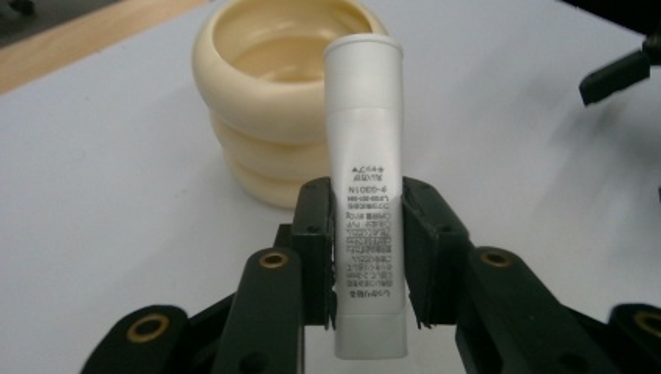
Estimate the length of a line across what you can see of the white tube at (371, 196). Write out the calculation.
Actual size ≈ 1.6 cm
Endpoints: (336, 197), (399, 196)
Apparent size = √((399 − 336)² + (197 − 196)²) = 63 px
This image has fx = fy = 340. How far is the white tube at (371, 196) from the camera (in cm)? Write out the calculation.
Depth = focal length × actual size / apparent size = 340 × 1.6 / 63 = 8.6 cm
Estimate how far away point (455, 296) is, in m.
0.071
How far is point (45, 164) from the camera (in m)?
0.235
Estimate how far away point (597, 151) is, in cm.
26.2
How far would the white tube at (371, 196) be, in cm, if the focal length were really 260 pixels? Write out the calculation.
Depth = focal length × actual size / apparent size = 260 × 1.6 / 63 = 6.6 cm
